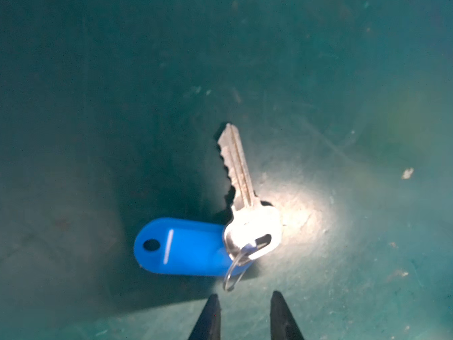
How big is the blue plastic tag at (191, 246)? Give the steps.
True size: about 3.3 cm
Opposite edges: (134, 244), (225, 248)
Apparent size = sqrt((225 - 134)^2 + (248 - 244)^2) = 91 px
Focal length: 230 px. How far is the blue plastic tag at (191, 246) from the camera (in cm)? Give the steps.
Distance from the camera = focal length * true size / apparent size = 230 * 3.3 / 91 = 8.3 cm
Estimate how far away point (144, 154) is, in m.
0.074
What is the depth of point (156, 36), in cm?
6.5
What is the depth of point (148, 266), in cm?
8.4
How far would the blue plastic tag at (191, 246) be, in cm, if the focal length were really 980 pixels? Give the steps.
Distance from the camera = focal length * true size / apparent size = 980 * 3.3 / 91 = 35.5 cm
